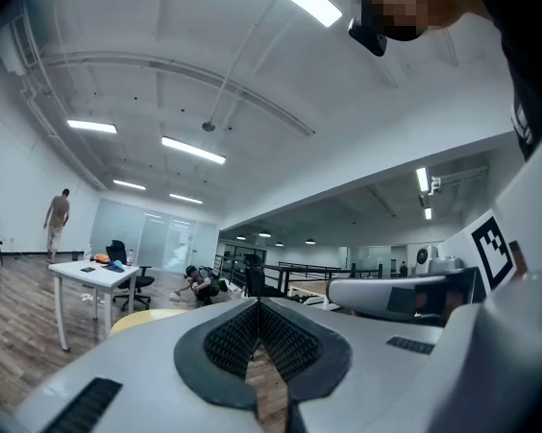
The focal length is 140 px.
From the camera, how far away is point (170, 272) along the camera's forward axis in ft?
15.930

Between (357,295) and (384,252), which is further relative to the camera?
(384,252)

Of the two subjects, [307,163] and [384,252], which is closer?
[307,163]

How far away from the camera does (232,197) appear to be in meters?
5.905

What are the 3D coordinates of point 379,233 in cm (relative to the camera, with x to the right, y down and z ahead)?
(500.8, 72.9, 590.9)

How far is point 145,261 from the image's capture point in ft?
14.466

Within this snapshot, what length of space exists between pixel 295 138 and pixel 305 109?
0.801 meters

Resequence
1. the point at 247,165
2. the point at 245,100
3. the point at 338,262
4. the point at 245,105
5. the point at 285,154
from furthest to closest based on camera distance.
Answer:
the point at 338,262 > the point at 247,165 > the point at 285,154 > the point at 245,105 > the point at 245,100

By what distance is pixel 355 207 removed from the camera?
5749 millimetres

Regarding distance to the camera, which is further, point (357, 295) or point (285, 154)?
point (285, 154)

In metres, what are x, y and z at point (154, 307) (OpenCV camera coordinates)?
(-1.995, 1.563, 1.759)

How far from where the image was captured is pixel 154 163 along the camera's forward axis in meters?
4.105

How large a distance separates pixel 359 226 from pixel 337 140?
5724 millimetres

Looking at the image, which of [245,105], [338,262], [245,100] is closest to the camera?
[245,100]

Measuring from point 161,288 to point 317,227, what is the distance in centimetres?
690.9

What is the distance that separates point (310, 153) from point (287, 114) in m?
0.768

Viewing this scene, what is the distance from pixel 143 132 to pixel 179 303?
4.253 m

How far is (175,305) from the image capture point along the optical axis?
2.093 m

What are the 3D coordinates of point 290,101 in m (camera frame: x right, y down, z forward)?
(0.349, -1.891, 2.053)

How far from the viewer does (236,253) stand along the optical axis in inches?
265.15

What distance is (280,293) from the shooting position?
1.721 metres

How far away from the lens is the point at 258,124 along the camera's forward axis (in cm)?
274.6

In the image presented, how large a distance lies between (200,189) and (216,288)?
15.097 feet
